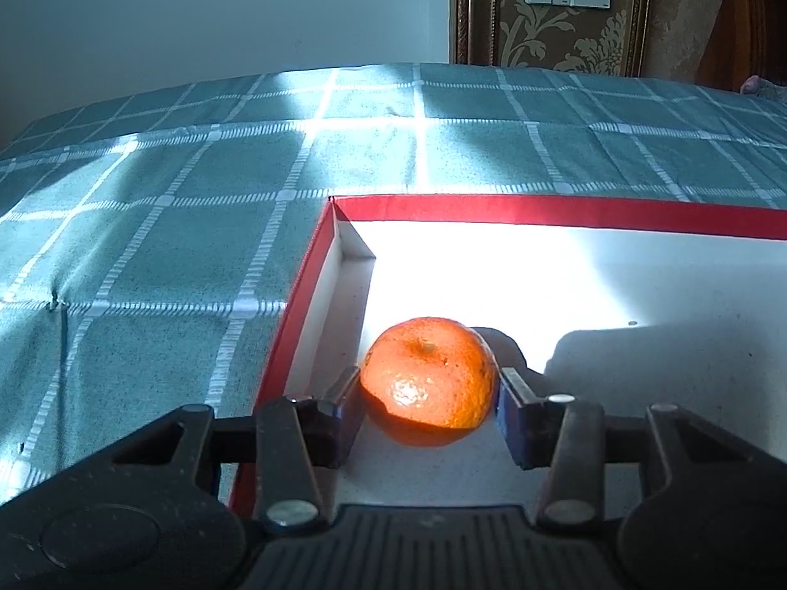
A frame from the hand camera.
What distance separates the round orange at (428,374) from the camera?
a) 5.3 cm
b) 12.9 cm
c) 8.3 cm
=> b)
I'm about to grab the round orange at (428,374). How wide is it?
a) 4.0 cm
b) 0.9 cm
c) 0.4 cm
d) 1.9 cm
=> a)
